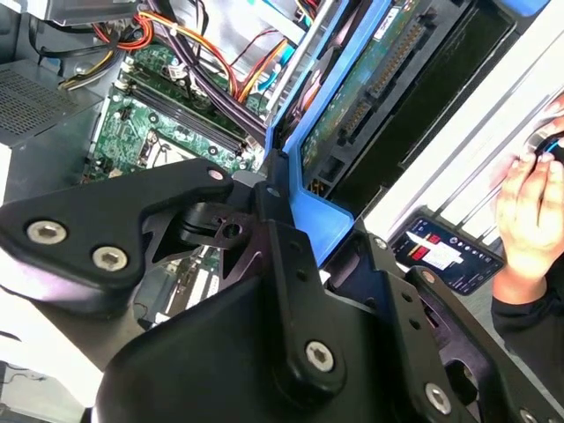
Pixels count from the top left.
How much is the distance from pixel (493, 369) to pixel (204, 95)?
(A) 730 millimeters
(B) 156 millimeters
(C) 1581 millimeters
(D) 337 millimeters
(D) 337 millimeters
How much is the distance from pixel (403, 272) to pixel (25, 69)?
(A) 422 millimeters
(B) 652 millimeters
(A) 422 millimeters
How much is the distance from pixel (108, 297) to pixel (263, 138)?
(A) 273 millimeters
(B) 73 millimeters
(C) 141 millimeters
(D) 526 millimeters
(A) 273 millimeters
